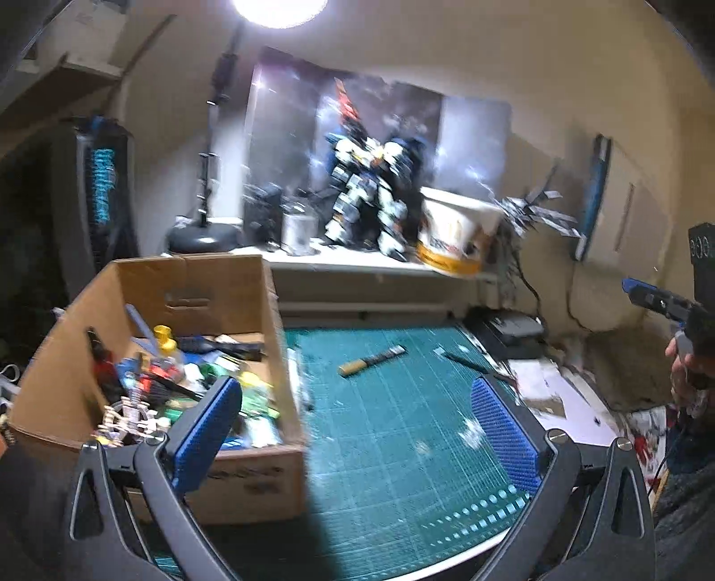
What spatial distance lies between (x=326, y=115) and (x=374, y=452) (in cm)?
61.2

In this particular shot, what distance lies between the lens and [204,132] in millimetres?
439

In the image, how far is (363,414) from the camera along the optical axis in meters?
0.367

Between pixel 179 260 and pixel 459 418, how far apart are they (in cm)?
50.2

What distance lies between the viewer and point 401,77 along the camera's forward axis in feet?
1.556

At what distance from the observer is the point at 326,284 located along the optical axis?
58.1cm

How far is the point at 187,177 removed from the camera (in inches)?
18.67

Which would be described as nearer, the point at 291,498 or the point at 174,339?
the point at 291,498

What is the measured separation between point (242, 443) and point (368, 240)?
0.431 m

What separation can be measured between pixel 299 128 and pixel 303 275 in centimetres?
30.6

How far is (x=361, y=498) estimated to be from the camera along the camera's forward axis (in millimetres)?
250

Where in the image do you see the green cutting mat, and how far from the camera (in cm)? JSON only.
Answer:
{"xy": [402, 447], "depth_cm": 32.2}

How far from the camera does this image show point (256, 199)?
432 mm

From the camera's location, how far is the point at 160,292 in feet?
1.246

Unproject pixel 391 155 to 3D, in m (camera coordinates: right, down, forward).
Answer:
(0.061, -0.252, 0.434)

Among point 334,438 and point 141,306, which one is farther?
point 141,306

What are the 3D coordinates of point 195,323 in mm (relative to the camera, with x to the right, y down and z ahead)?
(-284, 42, 429)

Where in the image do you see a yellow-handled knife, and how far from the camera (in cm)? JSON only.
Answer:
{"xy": [371, 360], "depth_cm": 46.5}

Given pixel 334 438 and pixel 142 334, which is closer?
pixel 334 438
